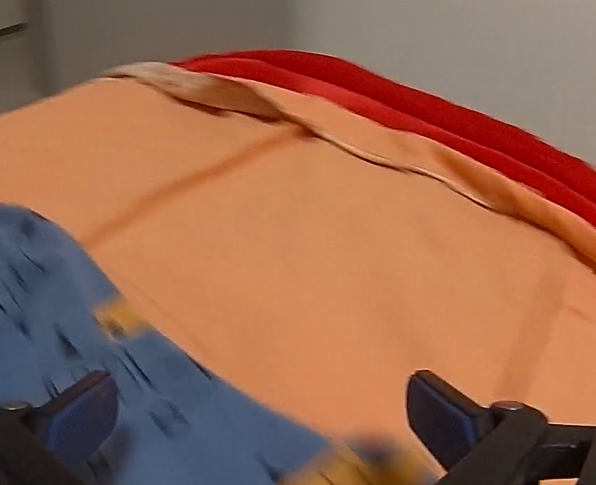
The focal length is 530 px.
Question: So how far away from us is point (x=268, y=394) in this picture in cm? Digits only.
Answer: 22.5

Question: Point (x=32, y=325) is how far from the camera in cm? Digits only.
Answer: 22.1

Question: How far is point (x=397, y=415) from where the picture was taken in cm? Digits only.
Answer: 22.1

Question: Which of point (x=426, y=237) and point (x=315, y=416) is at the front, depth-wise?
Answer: point (x=315, y=416)

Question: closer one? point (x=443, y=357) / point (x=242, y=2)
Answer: point (x=443, y=357)

